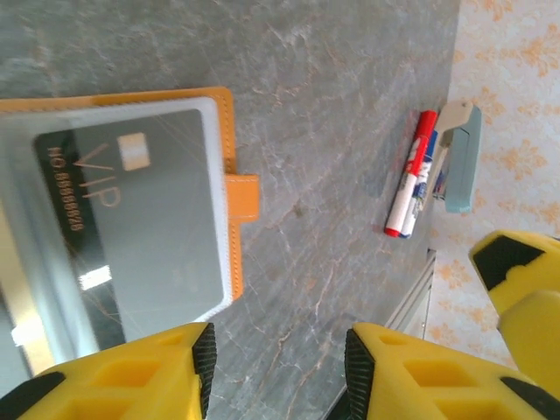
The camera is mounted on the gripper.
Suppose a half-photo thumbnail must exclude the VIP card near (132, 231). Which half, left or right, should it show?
right
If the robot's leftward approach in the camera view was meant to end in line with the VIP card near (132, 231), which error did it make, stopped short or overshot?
stopped short
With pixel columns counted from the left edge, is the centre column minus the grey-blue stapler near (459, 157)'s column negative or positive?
negative
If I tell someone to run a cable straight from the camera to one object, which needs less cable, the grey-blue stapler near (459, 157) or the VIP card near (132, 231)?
the VIP card
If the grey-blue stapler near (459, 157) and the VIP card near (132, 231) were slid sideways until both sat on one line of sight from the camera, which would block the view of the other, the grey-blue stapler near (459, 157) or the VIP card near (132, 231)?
the VIP card
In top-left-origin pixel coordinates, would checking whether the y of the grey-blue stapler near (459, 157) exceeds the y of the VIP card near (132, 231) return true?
no
